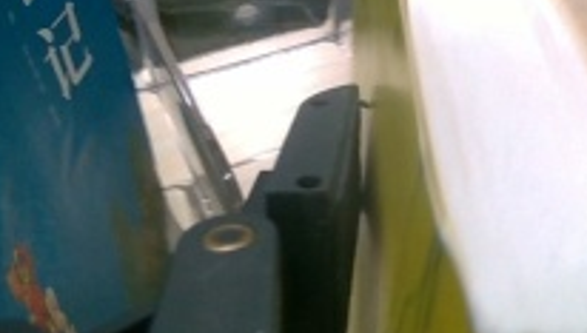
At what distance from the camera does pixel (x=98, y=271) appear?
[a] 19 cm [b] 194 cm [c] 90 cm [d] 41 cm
[a] 19 cm
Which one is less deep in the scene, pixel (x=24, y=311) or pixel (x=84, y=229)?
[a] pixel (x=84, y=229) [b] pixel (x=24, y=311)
[b] pixel (x=24, y=311)
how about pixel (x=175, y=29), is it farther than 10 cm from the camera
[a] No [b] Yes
[b] Yes
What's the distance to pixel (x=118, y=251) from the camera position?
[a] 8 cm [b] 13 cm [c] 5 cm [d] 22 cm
[d] 22 cm
